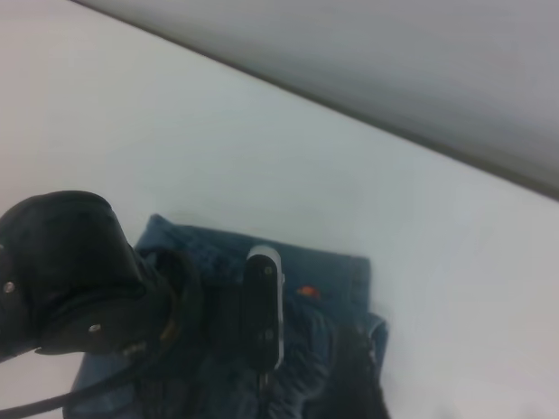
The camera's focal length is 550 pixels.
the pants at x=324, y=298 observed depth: 19.6 inches
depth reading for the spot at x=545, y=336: 17.7 inches
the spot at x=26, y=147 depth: 26.1 inches
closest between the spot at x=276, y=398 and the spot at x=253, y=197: the spot at x=276, y=398
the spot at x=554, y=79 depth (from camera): 18.4 inches
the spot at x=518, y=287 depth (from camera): 18.5 inches
